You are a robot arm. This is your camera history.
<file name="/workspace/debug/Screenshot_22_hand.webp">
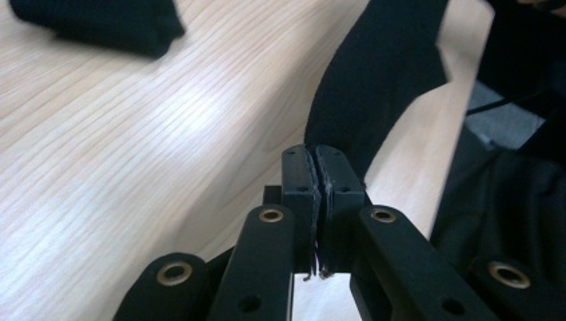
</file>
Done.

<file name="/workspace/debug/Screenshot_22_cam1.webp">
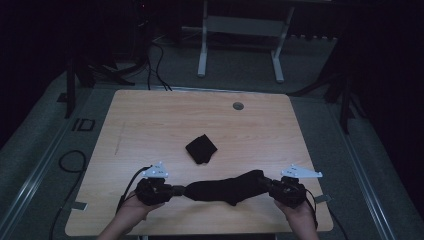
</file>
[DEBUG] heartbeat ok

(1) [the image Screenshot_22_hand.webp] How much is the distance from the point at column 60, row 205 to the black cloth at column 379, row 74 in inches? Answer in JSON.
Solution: {"estimate_in": 7.2}
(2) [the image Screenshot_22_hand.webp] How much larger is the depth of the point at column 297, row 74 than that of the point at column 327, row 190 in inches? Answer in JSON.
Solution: {"estimate_in": 6.0}
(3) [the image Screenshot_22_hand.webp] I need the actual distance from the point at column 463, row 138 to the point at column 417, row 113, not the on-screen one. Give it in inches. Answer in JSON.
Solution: {"estimate_in": 3.2}
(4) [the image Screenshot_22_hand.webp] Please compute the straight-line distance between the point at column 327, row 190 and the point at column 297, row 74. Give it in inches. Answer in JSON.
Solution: {"estimate_in": 6.8}
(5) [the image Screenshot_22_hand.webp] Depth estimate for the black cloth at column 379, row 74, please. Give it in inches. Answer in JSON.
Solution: {"estimate_in": 6.5}
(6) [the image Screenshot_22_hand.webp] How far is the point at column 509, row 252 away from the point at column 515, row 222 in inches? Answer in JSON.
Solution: {"estimate_in": 1.2}
